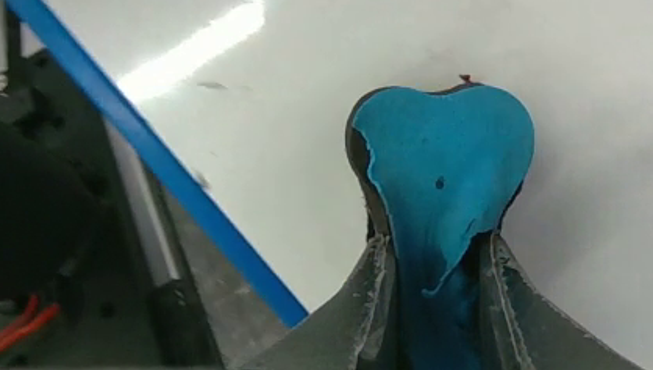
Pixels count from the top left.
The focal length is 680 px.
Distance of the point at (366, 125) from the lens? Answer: About 13.4 cm
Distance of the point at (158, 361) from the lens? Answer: About 26.3 cm
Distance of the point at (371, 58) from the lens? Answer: About 14.3 cm
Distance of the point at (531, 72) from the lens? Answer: About 14.5 cm
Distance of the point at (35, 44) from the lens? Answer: About 36.6 cm
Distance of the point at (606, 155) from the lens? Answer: About 15.1 cm
